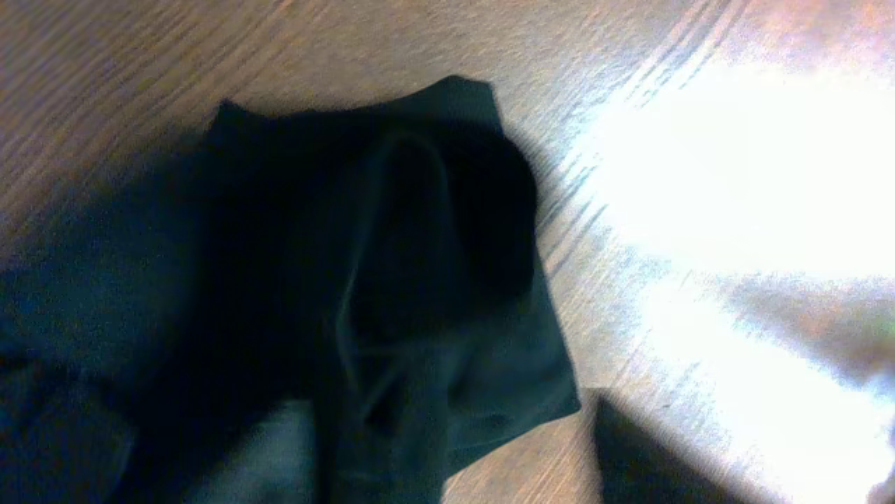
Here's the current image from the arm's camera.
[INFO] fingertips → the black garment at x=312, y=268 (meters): 0.116
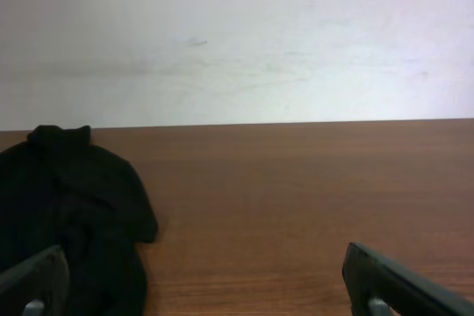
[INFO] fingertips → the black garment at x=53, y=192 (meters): 0.360
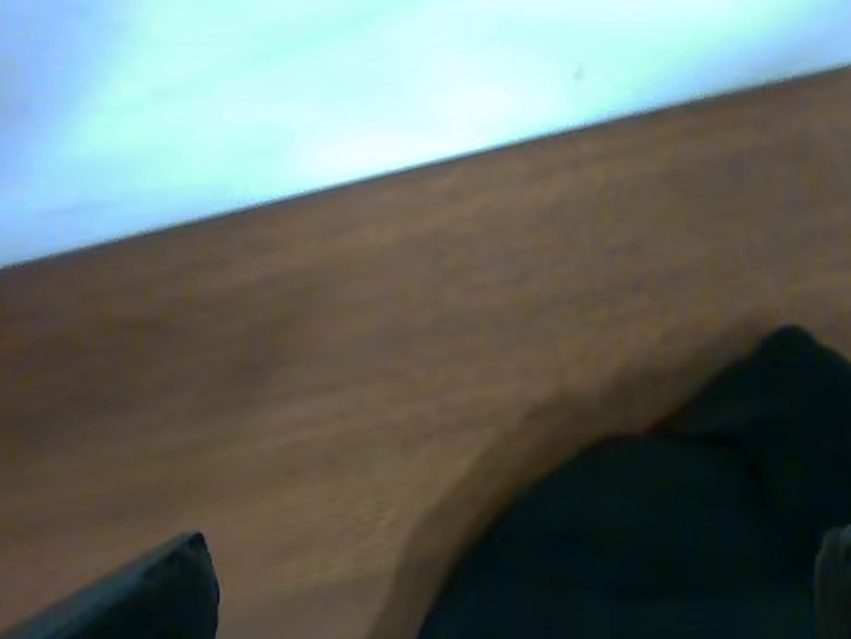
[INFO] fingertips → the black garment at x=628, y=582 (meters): 0.139
